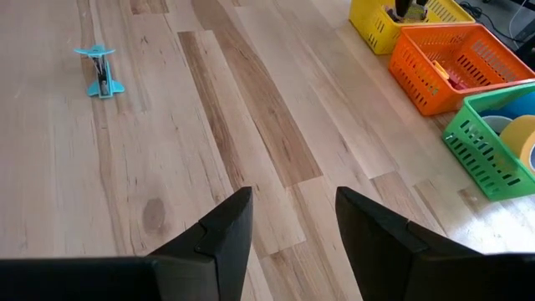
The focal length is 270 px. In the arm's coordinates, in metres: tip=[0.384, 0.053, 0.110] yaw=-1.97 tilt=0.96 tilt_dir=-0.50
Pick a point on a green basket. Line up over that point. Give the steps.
Green basket: at (493, 146)
Where the gripper would land: (265, 261)
Offset right in the image ≈ 0.218 m
Offset up in the image ≈ 0.105 m
Image right, in the arm's axes = (cos(yaw), sin(yaw)) = (cos(-1.97), sin(-1.97)) = (-0.389, -0.921)
Image up, in the arm's axes = (-sin(yaw), cos(yaw)) = (0.921, -0.389)
Move = offset right × image right + offset up × image up = 0.218 × (-0.389, -0.921) + 0.105 × (0.921, -0.389) = (0.012, -0.242) m
New position = tip + move = (0.384, 0.053) + (0.012, -0.242) = (0.396, -0.189) m
Length of the move = √(0.012² + (-0.242)²) = 0.242 m
Lined up before the move (within 0.02 m)? 0.242 ≥ 0.02, so no
